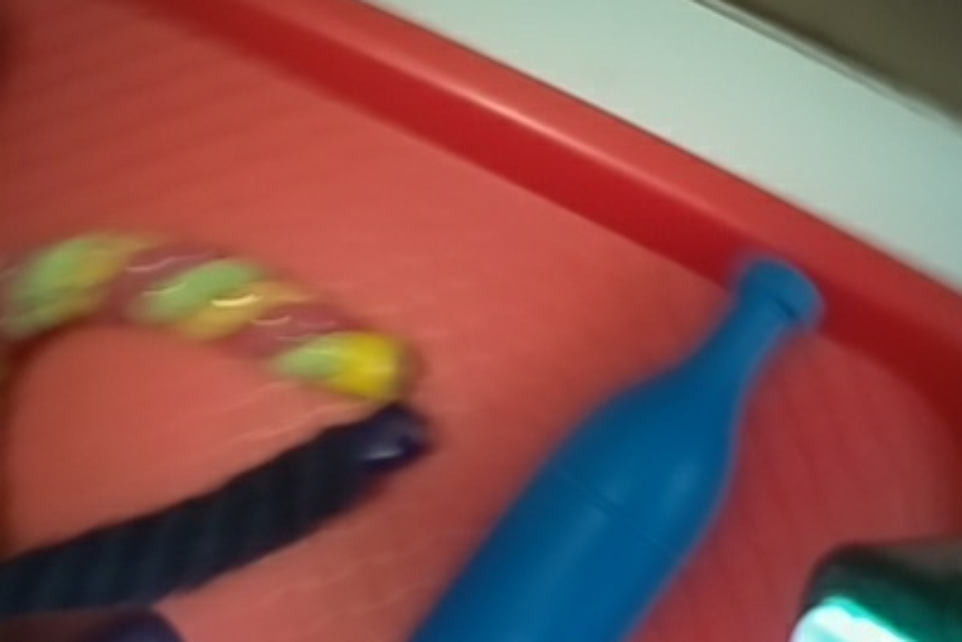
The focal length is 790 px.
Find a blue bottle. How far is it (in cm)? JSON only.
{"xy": [521, 636], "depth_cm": 13.4}
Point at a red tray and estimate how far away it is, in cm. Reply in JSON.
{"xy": [170, 87], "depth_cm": 16.0}
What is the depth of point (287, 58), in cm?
15.6
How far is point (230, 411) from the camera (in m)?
0.159
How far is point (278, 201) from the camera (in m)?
0.160
